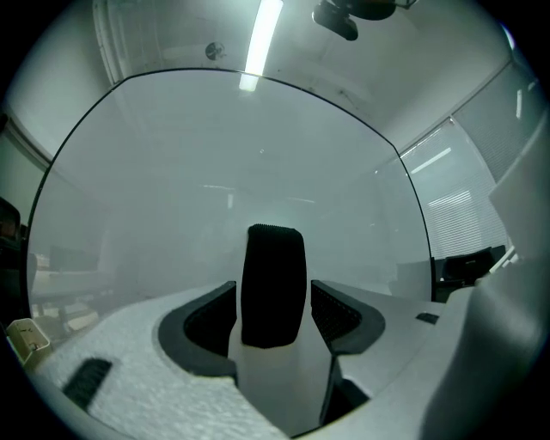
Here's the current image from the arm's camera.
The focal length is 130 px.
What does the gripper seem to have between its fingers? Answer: There seems to be an upright black block with a rounded top between the fingers.
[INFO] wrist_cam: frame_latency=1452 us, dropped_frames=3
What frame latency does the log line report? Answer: The log line reports a frame latency of 1452 us.
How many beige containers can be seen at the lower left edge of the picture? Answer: One
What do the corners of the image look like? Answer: The corners are black, as is common with a fisheye lens.
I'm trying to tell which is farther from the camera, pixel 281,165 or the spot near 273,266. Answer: Pixel 281,165
